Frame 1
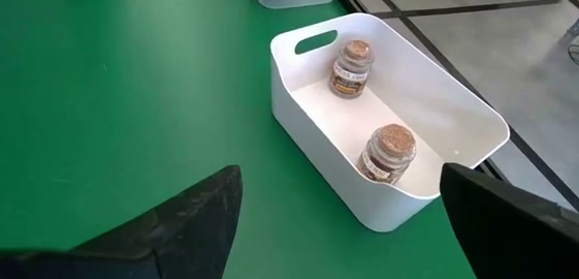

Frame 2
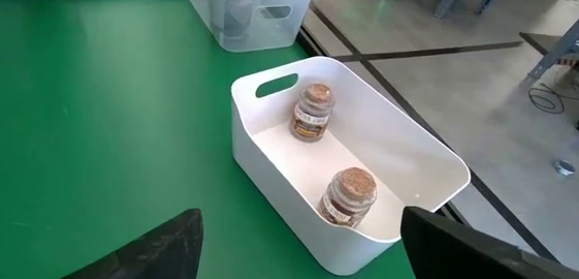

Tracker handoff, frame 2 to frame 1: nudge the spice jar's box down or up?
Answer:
up
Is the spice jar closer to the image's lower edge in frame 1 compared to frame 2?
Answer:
no
